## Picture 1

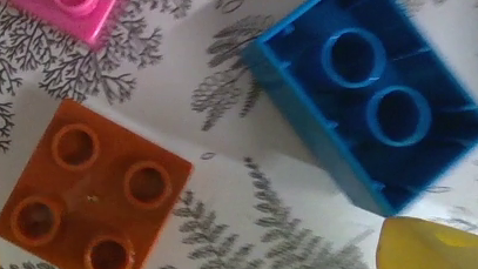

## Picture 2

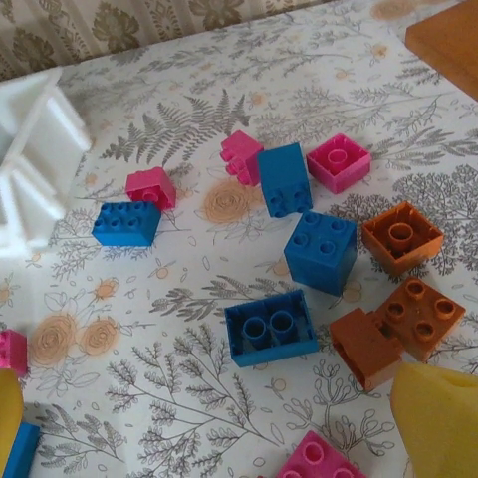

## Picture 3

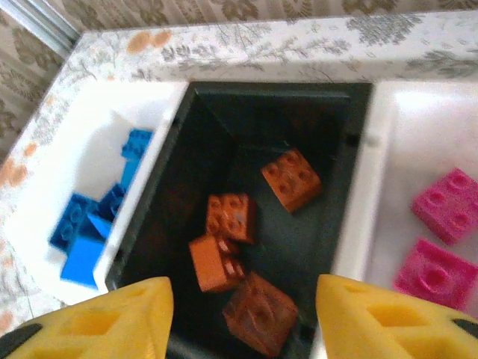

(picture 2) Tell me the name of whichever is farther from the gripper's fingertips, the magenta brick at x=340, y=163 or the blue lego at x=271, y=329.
the magenta brick
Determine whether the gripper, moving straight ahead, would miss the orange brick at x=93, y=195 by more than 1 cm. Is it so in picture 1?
yes
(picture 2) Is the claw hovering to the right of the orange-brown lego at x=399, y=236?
no
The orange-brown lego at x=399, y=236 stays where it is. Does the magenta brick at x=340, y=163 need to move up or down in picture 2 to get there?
down
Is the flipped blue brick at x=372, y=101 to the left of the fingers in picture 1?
no
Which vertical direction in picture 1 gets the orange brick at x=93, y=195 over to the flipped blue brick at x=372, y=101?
up
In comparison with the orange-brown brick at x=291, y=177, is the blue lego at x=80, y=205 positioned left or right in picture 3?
left
